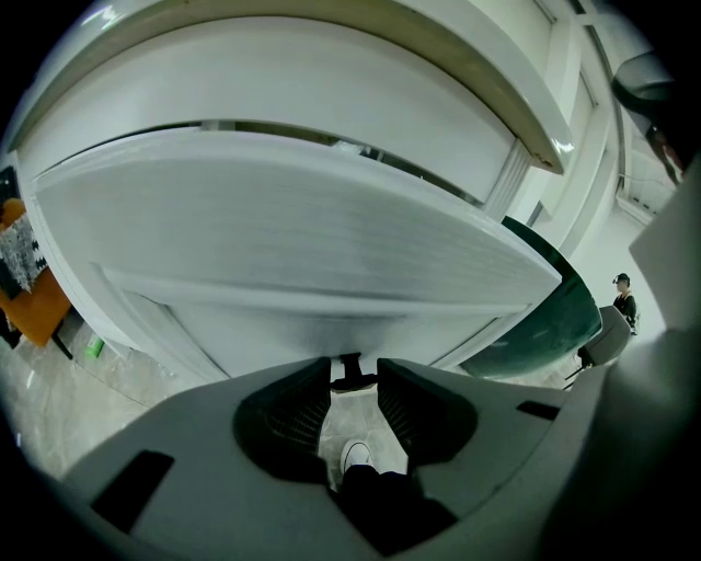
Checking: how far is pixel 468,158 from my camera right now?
11.7 cm
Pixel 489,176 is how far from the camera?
12.9 cm
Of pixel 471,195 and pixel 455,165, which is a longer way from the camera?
pixel 471,195
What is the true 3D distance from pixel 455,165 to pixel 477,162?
2.7 cm
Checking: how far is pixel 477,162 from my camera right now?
11.9 cm
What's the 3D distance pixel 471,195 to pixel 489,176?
2.9 cm
